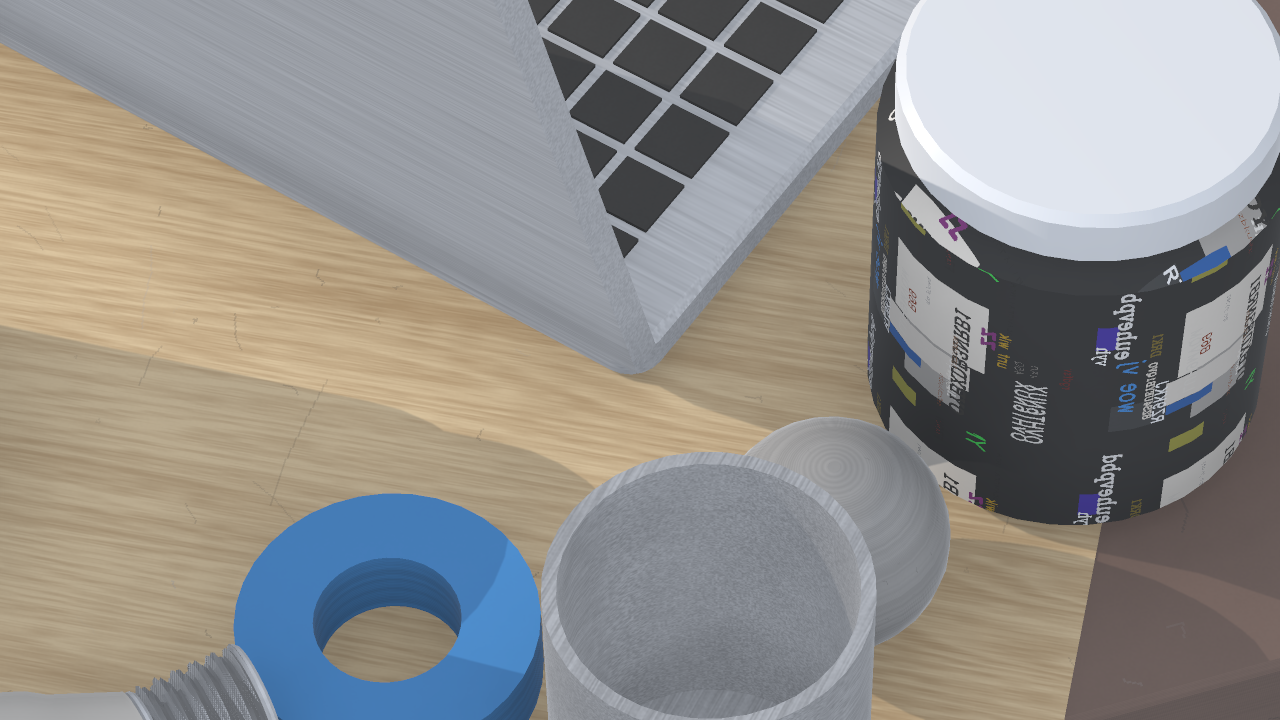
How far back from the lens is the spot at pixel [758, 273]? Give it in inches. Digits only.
40.6
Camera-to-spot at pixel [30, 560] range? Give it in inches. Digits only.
38.8
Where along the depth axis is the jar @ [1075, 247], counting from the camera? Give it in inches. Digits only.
35.7
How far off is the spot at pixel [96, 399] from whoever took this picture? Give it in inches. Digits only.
39.8
